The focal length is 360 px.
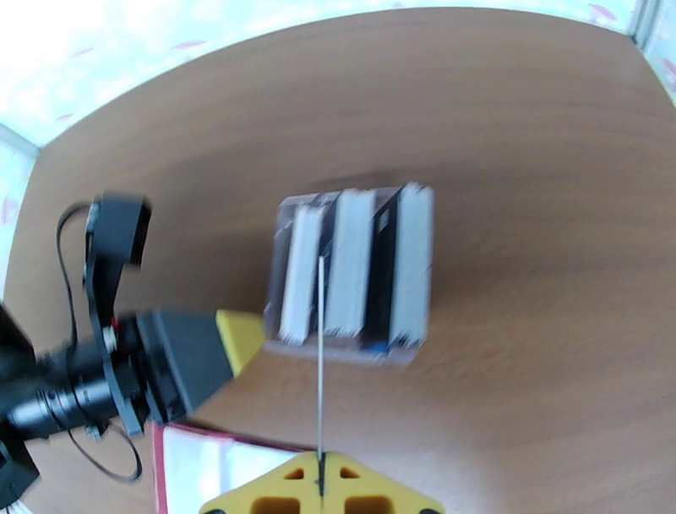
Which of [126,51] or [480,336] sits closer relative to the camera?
[480,336]

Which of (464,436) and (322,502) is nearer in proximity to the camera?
(322,502)

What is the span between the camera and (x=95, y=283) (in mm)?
183

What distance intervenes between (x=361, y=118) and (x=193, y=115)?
0.21 m

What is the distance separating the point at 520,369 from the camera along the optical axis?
0.23m

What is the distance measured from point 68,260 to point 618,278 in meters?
0.61

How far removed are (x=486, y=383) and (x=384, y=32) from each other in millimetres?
381

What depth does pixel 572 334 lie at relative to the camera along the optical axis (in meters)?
0.22

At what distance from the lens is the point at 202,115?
364mm

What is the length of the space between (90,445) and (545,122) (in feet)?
1.97

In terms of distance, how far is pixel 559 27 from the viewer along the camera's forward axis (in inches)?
11.33

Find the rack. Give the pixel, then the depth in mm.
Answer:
(340,345), 221 mm

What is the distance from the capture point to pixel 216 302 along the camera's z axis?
0.30 meters

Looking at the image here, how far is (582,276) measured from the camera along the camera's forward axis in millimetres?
230

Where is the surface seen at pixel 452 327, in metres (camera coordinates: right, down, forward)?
(0.088, 0.036, 0.251)

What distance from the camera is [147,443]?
28.8cm

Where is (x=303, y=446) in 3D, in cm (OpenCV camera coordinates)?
(-2.2, 13.0, 25.5)

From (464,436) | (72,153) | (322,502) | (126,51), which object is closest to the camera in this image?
(322,502)
